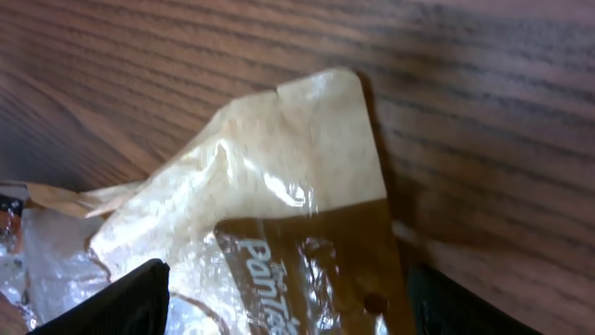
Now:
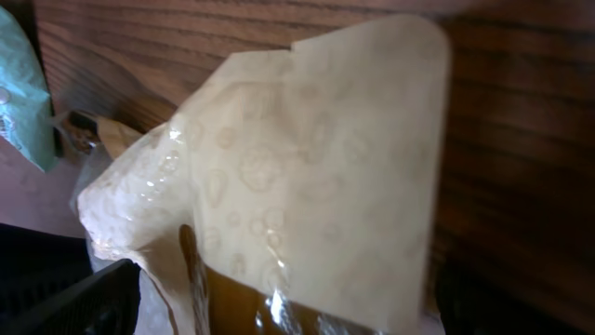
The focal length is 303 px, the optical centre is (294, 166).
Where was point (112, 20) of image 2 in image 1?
[59, 63]
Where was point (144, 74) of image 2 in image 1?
[87, 118]
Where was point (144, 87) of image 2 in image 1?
[85, 129]
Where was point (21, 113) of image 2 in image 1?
out of view
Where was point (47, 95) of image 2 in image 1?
out of view
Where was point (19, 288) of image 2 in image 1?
out of view
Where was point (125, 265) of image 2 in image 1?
on the gripper
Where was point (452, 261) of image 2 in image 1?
on the gripper
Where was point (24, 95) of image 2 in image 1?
out of view
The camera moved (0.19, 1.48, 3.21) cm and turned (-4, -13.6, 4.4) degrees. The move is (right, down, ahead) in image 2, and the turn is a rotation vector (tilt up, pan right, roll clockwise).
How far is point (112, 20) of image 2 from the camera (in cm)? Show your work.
Same point in image 1: (59, 63)
Lens distortion: small
Corrected for the turn = (59, 63) rotated by (4, 13.6, -4.4) degrees = (147, 69)
Shift in y = 69 - 20 = 49 px
Pixels from centre = 69 - 166 = -97 px
Depth = (focal length * move down - pixels from centre * move ahead) / shift = (303 * 1.48 - (-97) * 3.21) / 49 = (448.44 - (-311.37)) / 49 = 759.81 / 49 = 15.5 cm
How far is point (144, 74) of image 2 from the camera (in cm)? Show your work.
Same point in image 1: (87, 118)
Lens distortion: small
Corrected for the turn = (87, 118) rotated by (4, 13.6, -4.4) degrees = (174, 115)
Shift in y = 115 - 74 = 41 px
Pixels from centre = 115 - 166 = -51 px
Depth = (focal length * move down - pixels from centre * move ahead) / shift = (303 * 1.48 - (-51) * 3.21) / 41 = (448.44 - (-163.71)) / 41 = 612.15 / 41 = 14.9 cm
